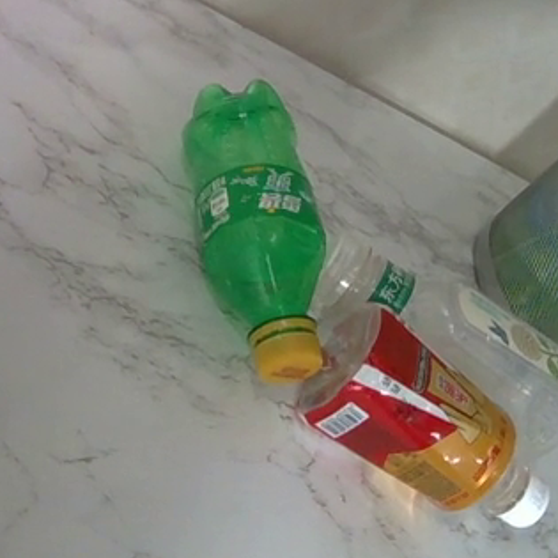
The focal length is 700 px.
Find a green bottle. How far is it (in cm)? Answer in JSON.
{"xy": [252, 224], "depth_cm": 31.7}
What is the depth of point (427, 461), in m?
0.311
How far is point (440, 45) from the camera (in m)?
0.586
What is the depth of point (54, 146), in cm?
34.0
